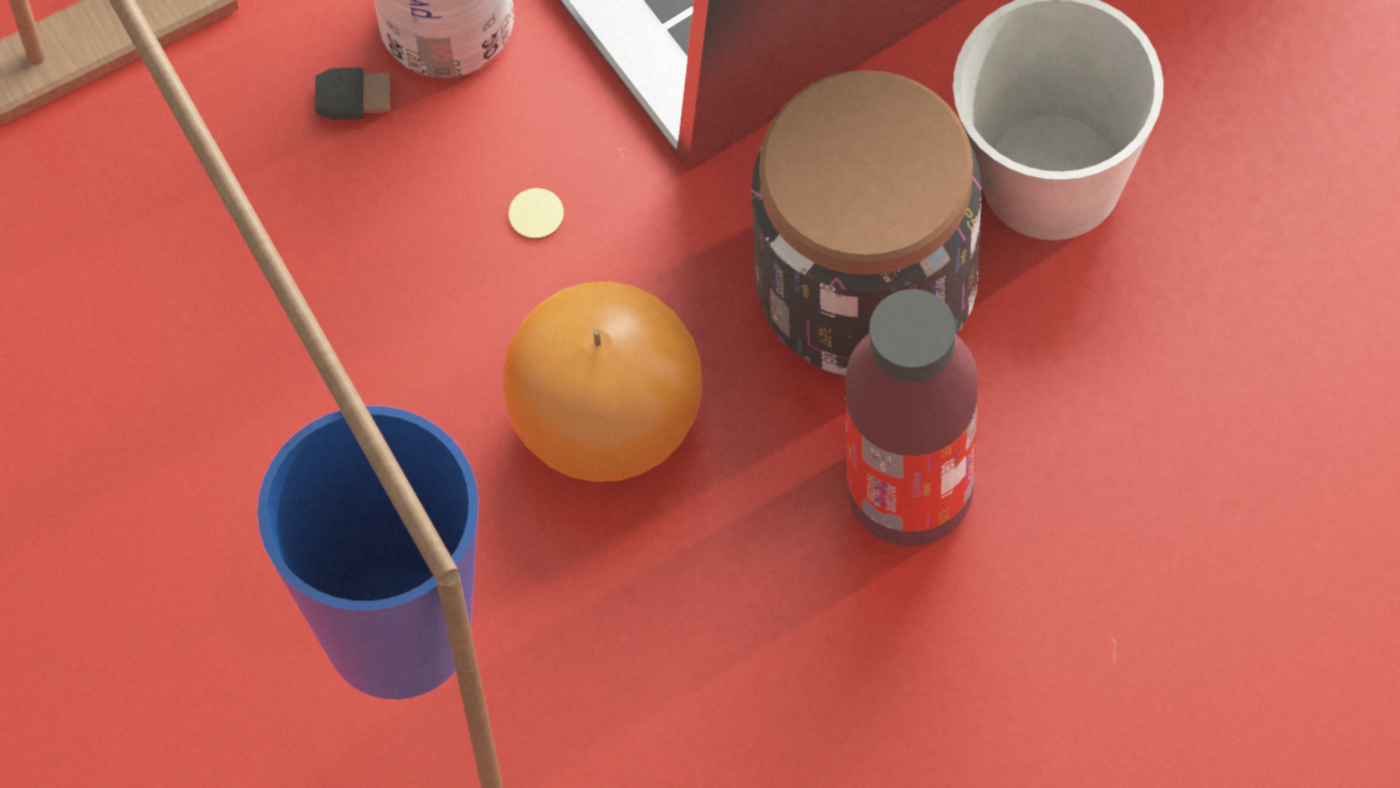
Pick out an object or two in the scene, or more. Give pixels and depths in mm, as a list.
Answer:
- plug (351, 93): 1983 mm

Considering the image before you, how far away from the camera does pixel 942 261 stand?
6.113ft

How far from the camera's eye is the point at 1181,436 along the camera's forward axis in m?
1.923

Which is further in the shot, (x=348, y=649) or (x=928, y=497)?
(x=928, y=497)

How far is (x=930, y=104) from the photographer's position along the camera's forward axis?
1.868 meters

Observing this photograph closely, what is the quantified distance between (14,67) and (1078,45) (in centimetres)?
41.5

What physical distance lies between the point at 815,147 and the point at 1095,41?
13.4 centimetres

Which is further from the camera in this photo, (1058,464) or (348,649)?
(1058,464)

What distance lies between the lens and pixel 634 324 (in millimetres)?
1876

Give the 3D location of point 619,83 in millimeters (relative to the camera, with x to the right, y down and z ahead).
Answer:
(-31, -121, 1989)

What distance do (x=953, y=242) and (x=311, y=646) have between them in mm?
283

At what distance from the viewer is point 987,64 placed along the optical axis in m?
1.928

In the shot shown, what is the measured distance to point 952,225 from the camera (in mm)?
1854

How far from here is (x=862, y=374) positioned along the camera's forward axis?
1811 millimetres

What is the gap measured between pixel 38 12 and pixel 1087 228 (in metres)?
0.423

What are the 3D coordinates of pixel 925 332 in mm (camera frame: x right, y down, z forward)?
(79, -22, 1785)

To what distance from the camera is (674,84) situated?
197.7 cm
